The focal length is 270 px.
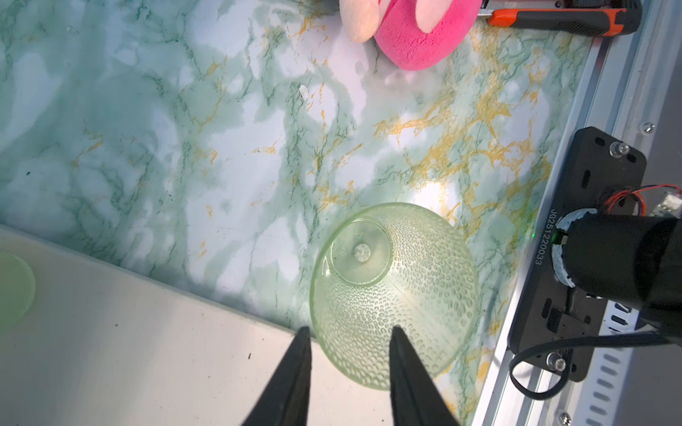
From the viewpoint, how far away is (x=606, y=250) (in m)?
0.184

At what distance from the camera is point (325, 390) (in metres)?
0.218

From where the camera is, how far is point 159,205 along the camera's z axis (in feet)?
0.660

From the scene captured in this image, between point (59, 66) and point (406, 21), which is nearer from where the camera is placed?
point (406, 21)

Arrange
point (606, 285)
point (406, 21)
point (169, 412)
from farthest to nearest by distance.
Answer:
point (169, 412) > point (606, 285) > point (406, 21)

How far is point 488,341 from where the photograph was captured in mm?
233

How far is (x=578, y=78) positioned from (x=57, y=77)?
0.424 metres

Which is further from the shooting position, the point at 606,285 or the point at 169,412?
the point at 169,412

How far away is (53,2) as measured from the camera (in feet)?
0.612

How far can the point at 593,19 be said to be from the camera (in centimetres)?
21.3

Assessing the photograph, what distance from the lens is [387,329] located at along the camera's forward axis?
17.8cm

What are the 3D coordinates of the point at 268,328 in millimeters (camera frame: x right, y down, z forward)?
(-53, 79, 210)

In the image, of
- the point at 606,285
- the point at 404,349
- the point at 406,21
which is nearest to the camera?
the point at 404,349

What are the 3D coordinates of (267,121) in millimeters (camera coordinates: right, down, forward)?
(-56, -67, 206)

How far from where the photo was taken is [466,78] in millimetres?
221

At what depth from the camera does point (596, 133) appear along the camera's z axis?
225 millimetres

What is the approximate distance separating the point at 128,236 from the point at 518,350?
1.020 feet

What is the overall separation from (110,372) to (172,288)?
66 mm

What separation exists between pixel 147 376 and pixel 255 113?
19.2 cm

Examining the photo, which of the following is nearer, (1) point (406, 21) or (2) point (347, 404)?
(1) point (406, 21)

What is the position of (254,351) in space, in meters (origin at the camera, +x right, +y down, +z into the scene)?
(-0.063, 0.094, 0.210)

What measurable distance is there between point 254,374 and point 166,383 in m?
0.060

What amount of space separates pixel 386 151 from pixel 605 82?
22.1cm
